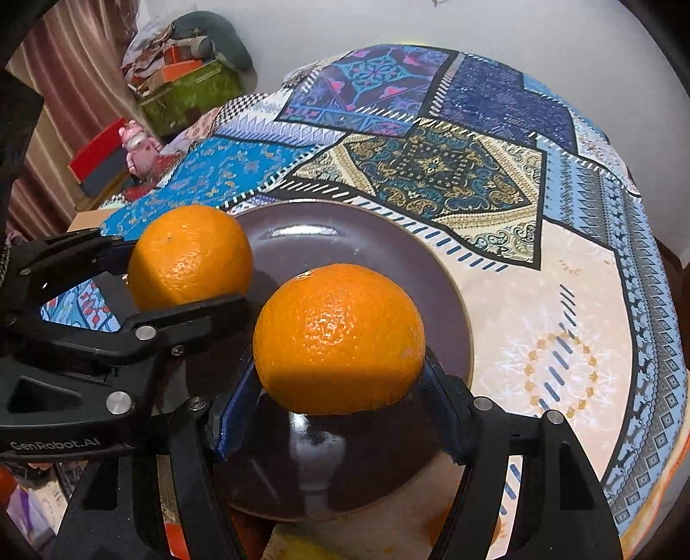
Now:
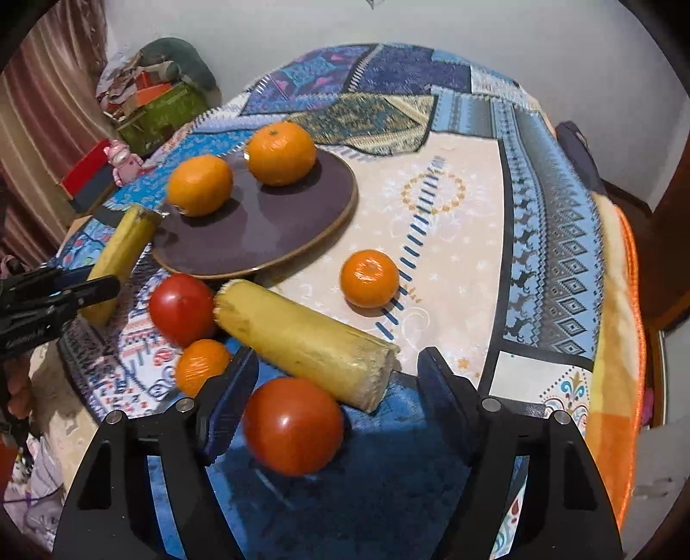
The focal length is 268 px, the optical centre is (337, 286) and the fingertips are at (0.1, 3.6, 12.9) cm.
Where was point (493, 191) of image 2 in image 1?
[619, 386]
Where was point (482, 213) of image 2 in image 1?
[603, 426]
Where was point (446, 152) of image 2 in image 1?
[571, 277]
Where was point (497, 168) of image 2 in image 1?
[627, 335]
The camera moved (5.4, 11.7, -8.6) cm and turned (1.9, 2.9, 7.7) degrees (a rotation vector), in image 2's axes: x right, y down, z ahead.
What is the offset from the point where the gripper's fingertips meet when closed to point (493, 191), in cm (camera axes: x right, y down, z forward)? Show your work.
Match in image 1: (619, 386)
Lens distortion: too large to triangulate
Estimated depth ≈ 17.6 cm
Right of the camera ≈ 12.4 cm
Down from the camera ≈ -7.5 cm
Offset = (right, down, depth) - fingertips = (12.4, -7.5, 17.6) - (0.1, 3.6, 12.9) = (12.3, -11.1, 4.7) cm
If I closed now, would that point be between the fingertips? no
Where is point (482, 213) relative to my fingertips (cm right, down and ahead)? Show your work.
Match in image 1: (603, 426)
Lens distortion: too large to triangulate
Estimated depth ≈ 17.1 cm
Right of the camera ≈ 10.7 cm
Down from the camera ≈ -5.4 cm
Offset = (right, down, depth) - fingertips = (10.7, -5.4, 17.1) - (0.1, 3.6, 12.9) = (10.6, -9.0, 4.2) cm
If I closed now, would that point be between the fingertips? no
